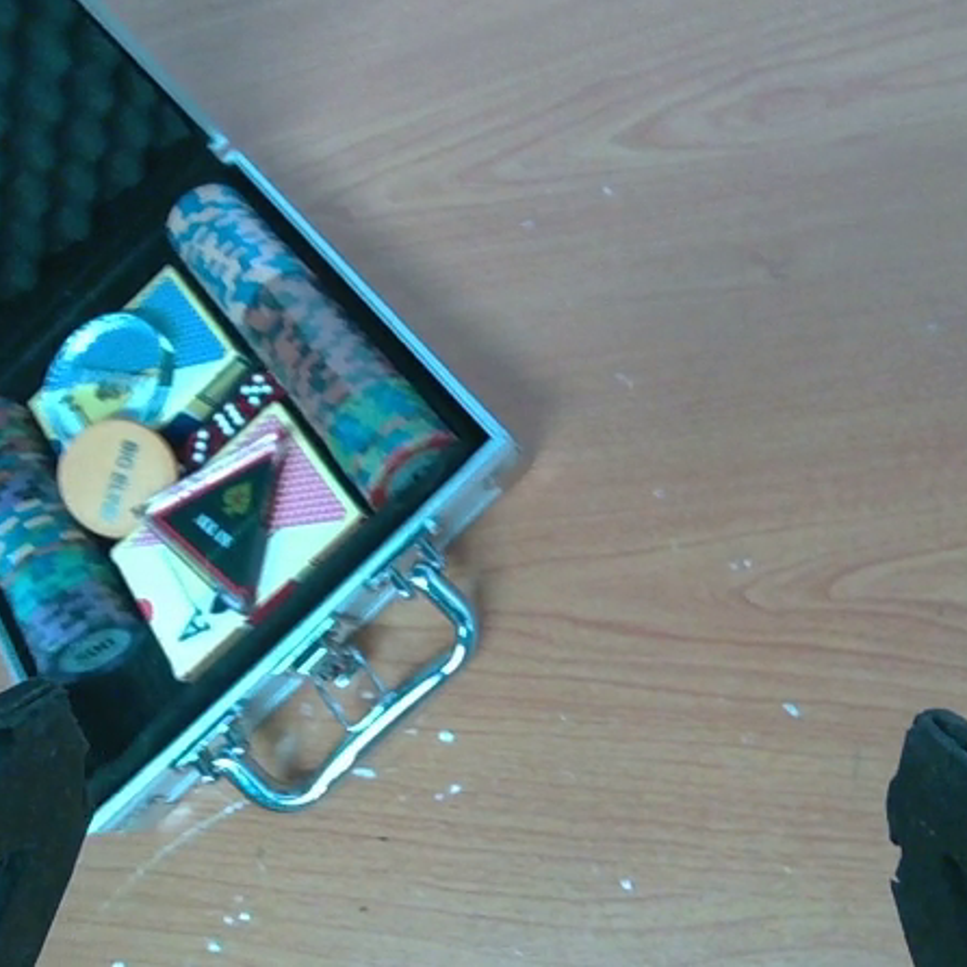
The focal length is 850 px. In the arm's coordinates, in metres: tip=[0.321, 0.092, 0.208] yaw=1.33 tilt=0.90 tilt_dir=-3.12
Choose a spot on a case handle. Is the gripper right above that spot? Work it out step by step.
Case handle: at (230, 766)
Going straight down, the gripper lands at: (699, 761)
Offset right in the picture ≈ -0.156 m
Offset up in the picture ≈ 0.000 m
Picture right, in the arm's axes = (cos(yaw), sin(yaw)) = (cos(1.33), sin(1.33)) = (0.238, 0.971)
Picture up, in the arm's axes = (-sin(yaw), cos(yaw)) = (-0.971, 0.238)
Move = offset right * picture right + offset up * picture up = -0.156 * (0.238, 0.971) + 0.000 * (-0.971, 0.238) = (-0.037, -0.151) m
New position = tip + move = (0.321, 0.092) + (-0.037, -0.151) = (0.284, -0.059) m
Distance to move = sqrt((-0.037)^2 + (-0.151)^2) = 0.155 m
Lined up (within 0.02 m)? 0.155 >= 0.02, so no
